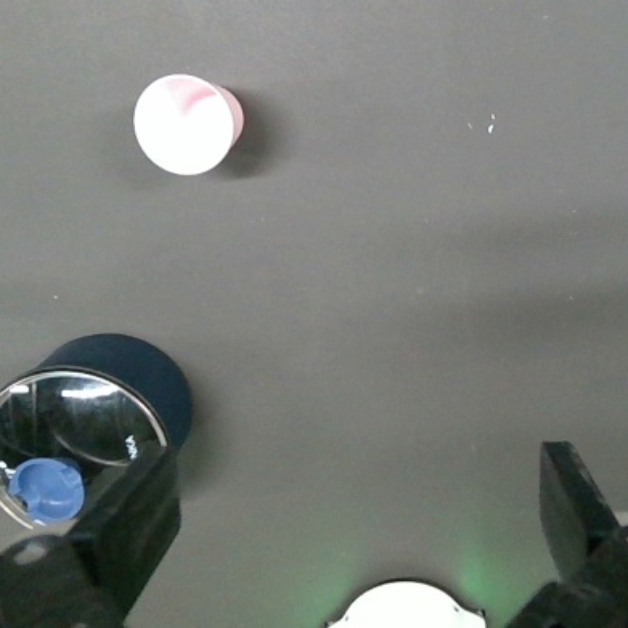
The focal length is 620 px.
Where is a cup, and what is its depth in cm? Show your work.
Location: (187, 121)
Edges: (135, 104), (233, 145)
Span in the image = √((233 − 135)² + (145 − 104)²) = 106 px
Actual span ≈ 8.3 cm
Depth = focal length × actual span ÷ span in the image = 620 × 8.3 ÷ 106 = 48.5 cm
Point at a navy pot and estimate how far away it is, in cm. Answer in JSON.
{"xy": [89, 420], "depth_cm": 56.8}
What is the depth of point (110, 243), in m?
0.591
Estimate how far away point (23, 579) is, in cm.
9.8
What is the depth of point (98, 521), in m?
0.116
